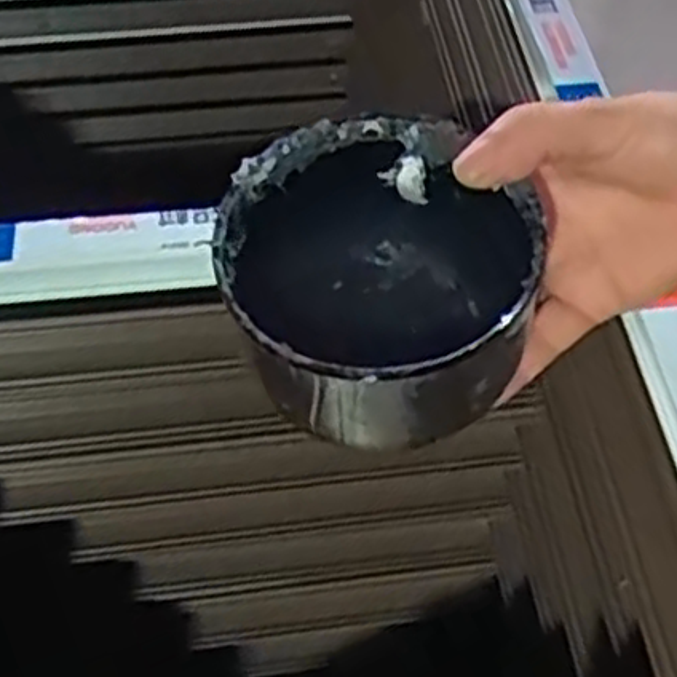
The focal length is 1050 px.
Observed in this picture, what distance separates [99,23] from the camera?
1.41m

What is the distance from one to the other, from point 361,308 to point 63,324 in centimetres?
19.0

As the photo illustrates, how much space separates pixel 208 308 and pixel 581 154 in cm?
22.0

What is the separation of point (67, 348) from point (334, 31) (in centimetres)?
106.5

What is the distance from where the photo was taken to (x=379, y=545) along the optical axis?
0.74 metres

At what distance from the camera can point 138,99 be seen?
149.1 centimetres

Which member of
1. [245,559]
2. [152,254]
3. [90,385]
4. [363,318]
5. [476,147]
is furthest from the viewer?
[245,559]

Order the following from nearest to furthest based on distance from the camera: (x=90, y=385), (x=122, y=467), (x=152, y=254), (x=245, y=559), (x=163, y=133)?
(x=152, y=254), (x=90, y=385), (x=122, y=467), (x=245, y=559), (x=163, y=133)

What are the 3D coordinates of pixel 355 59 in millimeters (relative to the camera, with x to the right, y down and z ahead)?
(25, -422, 1566)

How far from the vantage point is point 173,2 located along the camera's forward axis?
1.41 m

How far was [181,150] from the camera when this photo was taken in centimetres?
162.0

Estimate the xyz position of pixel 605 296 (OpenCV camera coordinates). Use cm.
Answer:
(9.8, -1.5, 37.9)

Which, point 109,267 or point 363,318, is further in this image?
point 109,267

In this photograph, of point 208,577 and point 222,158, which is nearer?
point 208,577

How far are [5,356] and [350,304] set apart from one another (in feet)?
0.73

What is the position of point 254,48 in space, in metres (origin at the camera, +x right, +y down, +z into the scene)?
(-0.119, -0.410, 1.466)

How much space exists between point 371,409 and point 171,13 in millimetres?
1219

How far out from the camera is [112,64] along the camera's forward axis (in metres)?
1.45

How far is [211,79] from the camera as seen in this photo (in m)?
1.48

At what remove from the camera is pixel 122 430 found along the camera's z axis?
23.00 inches

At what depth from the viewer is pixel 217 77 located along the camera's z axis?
1481 mm

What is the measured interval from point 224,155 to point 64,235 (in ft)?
3.98
